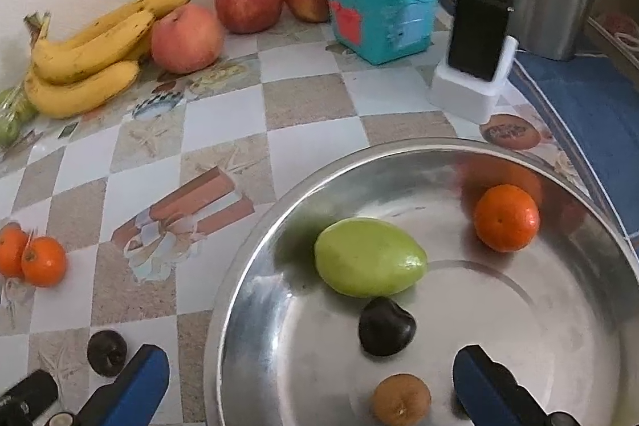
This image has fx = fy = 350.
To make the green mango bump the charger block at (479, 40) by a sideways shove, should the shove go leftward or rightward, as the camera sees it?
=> rightward
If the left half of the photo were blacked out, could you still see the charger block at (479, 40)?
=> yes
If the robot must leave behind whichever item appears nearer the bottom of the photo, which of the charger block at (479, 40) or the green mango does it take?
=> the charger block
